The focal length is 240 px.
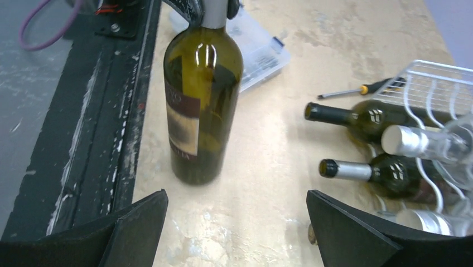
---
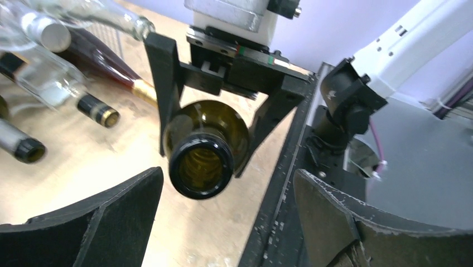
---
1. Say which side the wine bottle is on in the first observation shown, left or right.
right
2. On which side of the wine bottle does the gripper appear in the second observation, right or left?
right
